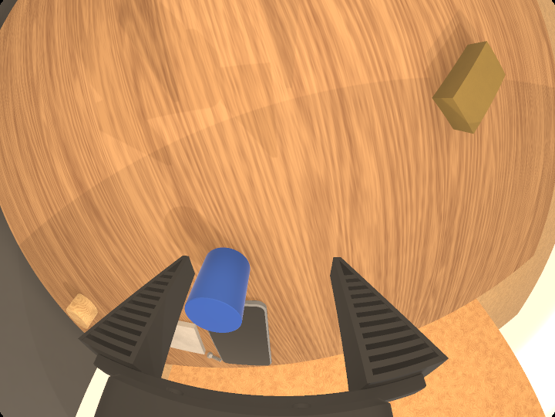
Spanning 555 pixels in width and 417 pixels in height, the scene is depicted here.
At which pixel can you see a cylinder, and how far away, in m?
(220, 291), 0.135 m

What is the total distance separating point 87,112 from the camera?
12.6 cm

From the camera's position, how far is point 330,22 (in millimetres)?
105

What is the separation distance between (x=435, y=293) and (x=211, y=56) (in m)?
0.35

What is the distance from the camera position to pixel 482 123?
126 mm

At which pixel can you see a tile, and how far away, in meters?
(187, 338), 0.240 meters

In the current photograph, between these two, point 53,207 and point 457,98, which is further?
point 53,207

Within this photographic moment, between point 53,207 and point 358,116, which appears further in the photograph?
point 53,207

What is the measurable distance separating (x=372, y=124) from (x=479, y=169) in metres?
0.14

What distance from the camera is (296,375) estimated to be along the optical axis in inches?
18.82

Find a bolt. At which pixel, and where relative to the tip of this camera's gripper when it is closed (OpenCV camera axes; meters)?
(211, 355), offset (-0.091, 0.194, 0.158)

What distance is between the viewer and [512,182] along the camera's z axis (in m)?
0.15

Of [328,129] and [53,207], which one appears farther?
[53,207]

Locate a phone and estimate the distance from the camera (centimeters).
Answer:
(247, 338), 23.1 centimeters

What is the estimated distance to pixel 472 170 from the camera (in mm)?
147

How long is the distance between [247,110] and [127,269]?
21.5 centimetres

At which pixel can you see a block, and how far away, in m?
[470,87], 0.094 m

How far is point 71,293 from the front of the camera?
0.24 m

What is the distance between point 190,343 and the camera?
246 millimetres

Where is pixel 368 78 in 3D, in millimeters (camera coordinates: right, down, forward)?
(64, -92, 122)

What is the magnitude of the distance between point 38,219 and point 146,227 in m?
0.24

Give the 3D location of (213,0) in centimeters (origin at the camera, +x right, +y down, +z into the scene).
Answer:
(-4.5, -14.9, 9.7)
